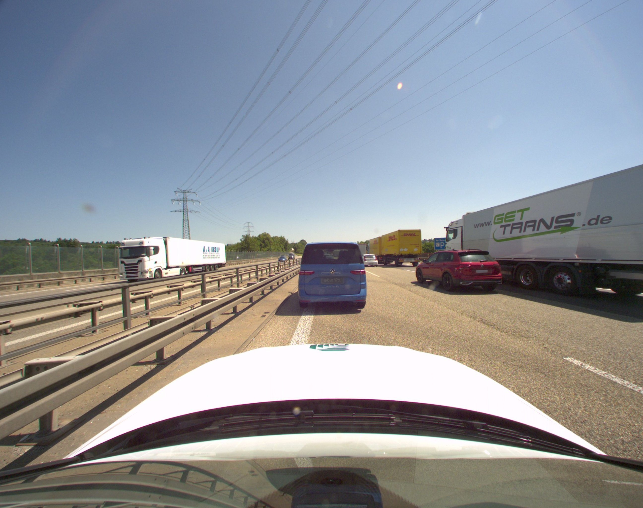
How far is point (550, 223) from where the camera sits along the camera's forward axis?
27.7 ft

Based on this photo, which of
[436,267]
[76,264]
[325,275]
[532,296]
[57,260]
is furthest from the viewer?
[76,264]

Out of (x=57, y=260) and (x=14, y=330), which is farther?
(x=57, y=260)

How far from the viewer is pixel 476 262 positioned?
28.8 ft

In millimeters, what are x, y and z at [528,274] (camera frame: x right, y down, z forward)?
(8270, 870, 9808)

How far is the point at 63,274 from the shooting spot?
21.6m

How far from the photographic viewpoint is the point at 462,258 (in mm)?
8957

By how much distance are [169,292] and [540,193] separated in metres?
13.2

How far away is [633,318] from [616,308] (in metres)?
1.17

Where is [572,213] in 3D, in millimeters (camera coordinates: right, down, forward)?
(7952, -1234, 7760)

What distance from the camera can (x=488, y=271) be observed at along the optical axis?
8723 millimetres

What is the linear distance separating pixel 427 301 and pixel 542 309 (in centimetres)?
275

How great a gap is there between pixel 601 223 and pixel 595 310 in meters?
2.69

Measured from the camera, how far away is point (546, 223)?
28.5ft

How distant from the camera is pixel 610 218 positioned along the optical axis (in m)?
6.60

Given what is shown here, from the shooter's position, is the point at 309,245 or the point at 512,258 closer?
the point at 309,245

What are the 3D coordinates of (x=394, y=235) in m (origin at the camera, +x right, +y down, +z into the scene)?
(7.88, -1.93, 27.78)

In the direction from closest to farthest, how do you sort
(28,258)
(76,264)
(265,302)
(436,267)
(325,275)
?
(325,275), (265,302), (436,267), (28,258), (76,264)

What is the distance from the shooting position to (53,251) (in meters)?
21.0

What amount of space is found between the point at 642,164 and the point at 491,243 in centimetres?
578

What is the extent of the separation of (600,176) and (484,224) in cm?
510

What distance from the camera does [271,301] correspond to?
24.4 ft

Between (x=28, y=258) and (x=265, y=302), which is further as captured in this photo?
(x=28, y=258)
